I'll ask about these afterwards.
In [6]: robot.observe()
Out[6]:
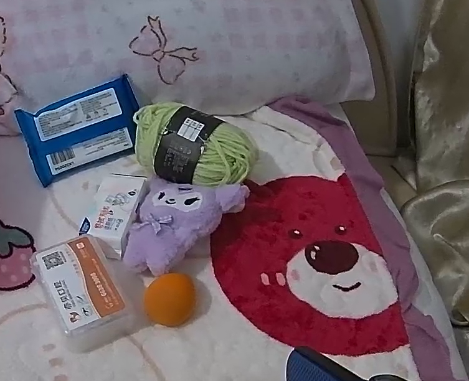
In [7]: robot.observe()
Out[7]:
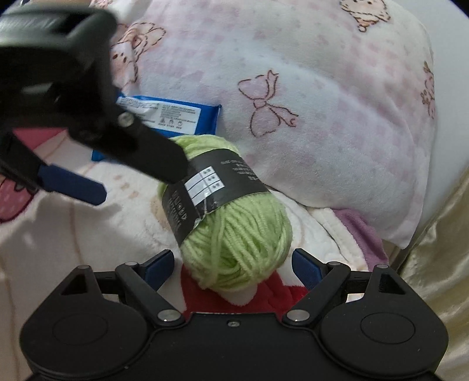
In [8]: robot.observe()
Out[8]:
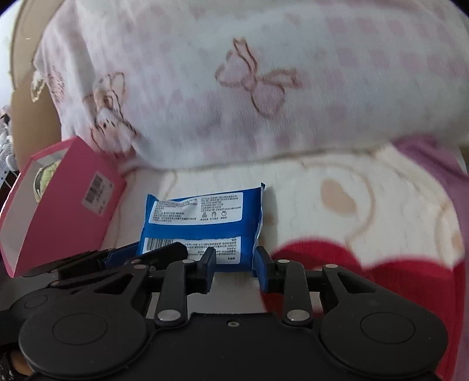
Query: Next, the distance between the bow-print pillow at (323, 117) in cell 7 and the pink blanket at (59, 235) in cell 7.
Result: 0.265 meters.
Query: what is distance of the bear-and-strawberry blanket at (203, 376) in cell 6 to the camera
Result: 0.334 meters.
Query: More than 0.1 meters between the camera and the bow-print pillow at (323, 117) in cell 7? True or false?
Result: True.
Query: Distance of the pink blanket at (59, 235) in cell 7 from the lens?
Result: 0.128 meters.
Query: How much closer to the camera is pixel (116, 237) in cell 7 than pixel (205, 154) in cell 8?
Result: 0.084 meters.
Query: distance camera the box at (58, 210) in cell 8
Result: 0.197 meters.
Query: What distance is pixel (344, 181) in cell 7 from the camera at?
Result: 0.215 meters.
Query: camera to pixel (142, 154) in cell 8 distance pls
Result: 0.255 meters.
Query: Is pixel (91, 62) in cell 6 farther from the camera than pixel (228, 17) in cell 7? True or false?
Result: True.
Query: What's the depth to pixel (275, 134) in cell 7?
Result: 0.216 meters.
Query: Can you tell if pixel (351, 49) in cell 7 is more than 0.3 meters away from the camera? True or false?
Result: False.
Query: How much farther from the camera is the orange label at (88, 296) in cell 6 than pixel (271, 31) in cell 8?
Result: 0.202 meters.
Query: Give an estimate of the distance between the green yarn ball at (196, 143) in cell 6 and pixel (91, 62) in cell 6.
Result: 0.155 meters.
